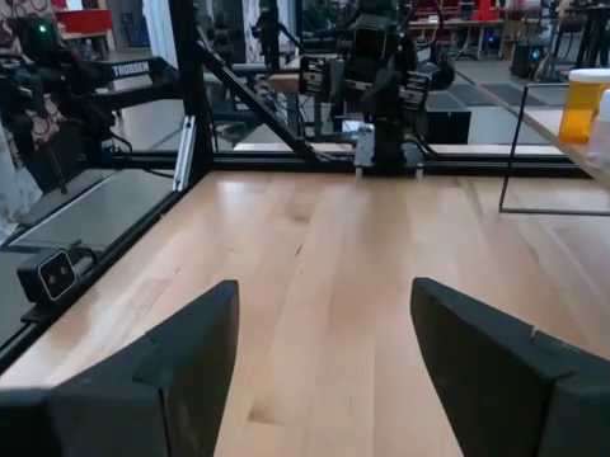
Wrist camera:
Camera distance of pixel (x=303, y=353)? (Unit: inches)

14.5

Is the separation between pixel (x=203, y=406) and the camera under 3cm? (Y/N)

N

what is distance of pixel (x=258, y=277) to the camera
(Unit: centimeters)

47.9

